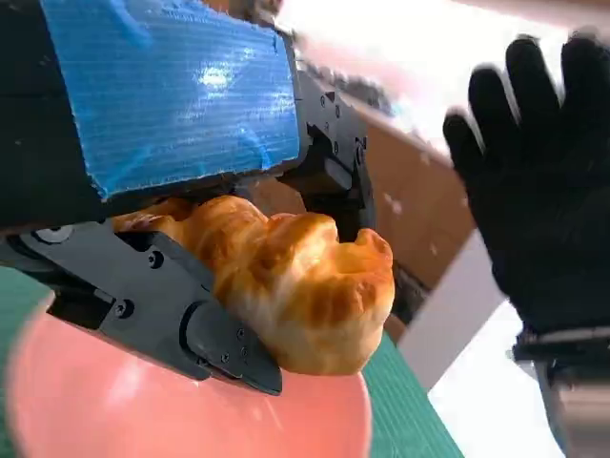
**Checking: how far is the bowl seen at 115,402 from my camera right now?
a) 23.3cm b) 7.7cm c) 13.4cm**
a

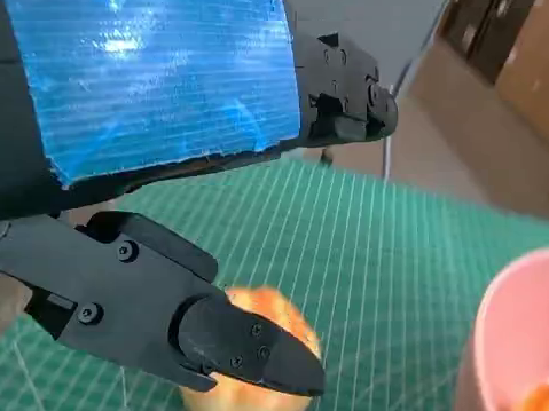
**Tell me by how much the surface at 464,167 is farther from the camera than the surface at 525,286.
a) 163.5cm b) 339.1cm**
a

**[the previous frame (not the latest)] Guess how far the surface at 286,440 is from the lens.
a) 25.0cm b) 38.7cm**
a

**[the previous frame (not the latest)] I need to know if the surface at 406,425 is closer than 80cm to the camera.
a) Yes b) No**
a

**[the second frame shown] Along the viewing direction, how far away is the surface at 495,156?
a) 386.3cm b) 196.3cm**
b

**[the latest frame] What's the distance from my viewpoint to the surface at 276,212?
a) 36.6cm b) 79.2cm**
a

